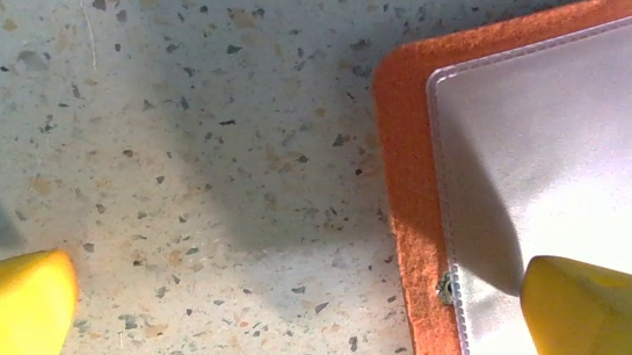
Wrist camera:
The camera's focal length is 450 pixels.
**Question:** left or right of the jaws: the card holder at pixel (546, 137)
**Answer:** right

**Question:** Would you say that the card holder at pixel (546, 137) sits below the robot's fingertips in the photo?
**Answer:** no

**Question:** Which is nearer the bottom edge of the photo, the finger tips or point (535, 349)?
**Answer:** point (535, 349)

